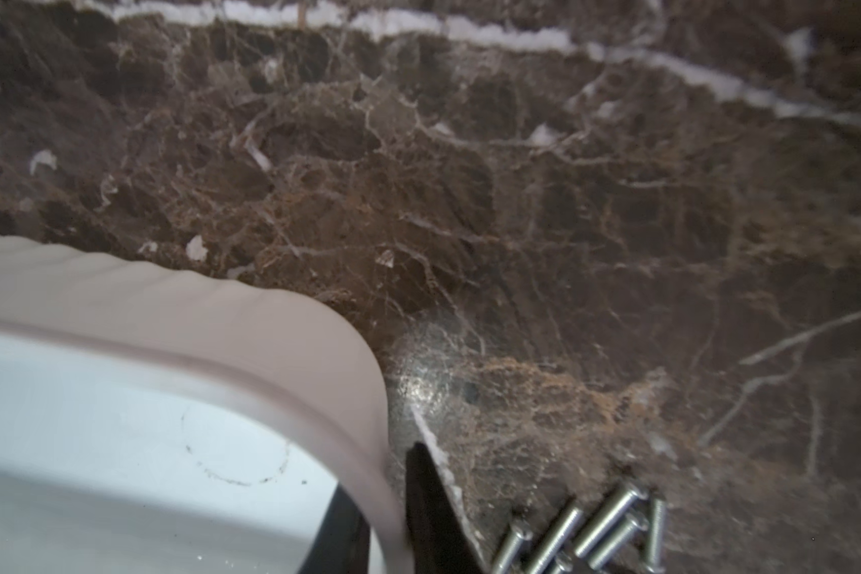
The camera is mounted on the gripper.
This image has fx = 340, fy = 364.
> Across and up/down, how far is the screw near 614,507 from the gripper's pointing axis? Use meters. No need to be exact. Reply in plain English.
You'd move 0.09 m right and 0.06 m down.
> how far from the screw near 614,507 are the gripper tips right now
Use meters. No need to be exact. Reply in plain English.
About 0.11 m.
